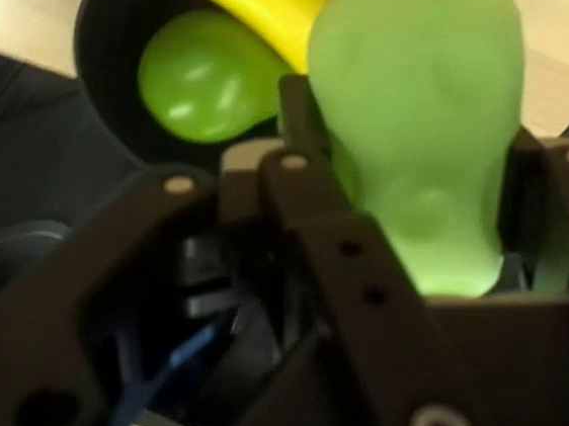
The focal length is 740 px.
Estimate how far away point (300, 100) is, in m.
0.153
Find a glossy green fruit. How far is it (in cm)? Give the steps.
Pixel: (214, 71)
Opposite edges: (159, 29), (254, 125)
Size in the image = √((254 - 159)² + (125 - 29)²) = 135 px
Physical size ≈ 6.6 cm
Distance from the camera = focal length × physical size / size in the image = 740 × 6.6 / 135 = 36.2 cm
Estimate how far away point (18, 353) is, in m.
0.085
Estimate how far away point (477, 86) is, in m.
0.143
